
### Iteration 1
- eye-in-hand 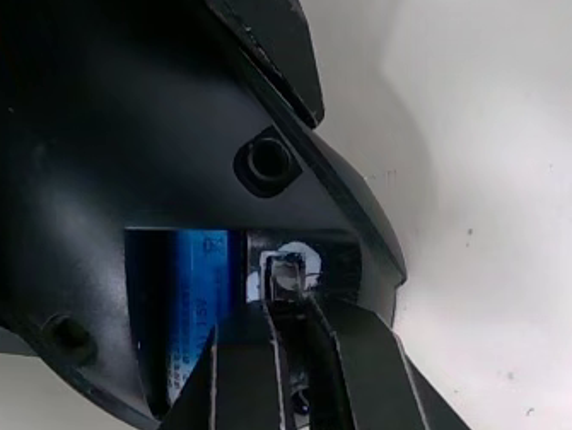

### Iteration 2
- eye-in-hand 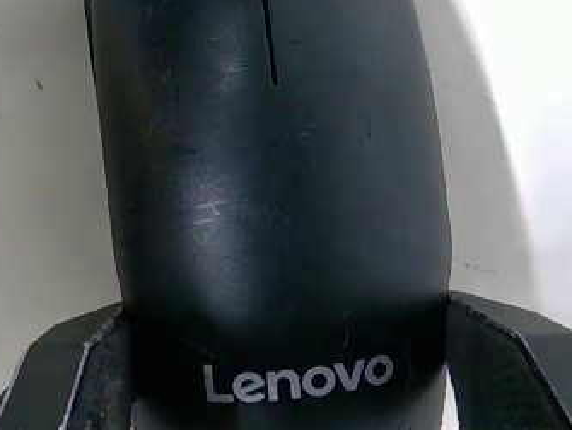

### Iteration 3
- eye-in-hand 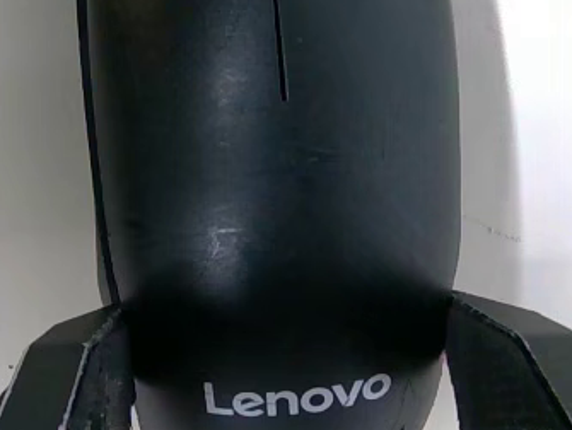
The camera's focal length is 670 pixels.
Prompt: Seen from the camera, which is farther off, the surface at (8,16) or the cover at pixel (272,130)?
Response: surface at (8,16)

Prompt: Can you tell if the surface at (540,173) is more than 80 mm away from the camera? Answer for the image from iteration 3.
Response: yes

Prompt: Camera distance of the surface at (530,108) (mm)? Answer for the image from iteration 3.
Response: 133

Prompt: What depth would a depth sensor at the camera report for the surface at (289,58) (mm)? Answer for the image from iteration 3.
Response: 88

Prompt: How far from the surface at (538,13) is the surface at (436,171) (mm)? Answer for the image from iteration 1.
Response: 32

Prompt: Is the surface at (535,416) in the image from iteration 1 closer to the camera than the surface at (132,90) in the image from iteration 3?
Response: no

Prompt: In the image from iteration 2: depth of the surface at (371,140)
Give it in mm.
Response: 96

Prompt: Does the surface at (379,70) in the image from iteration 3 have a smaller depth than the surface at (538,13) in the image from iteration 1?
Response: yes

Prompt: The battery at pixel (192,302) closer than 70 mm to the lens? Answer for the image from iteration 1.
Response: no

